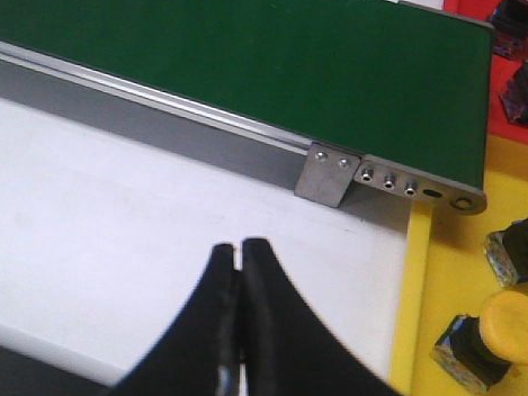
sideways move to the yellow tray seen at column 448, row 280: 140 mm to the right
the yellow button seen at column 516, row 329 position wrt fingertips: 141 mm to the right, 125 mm down, 138 mm forward
TCP advance needed to reach the yellow tray: 224 mm
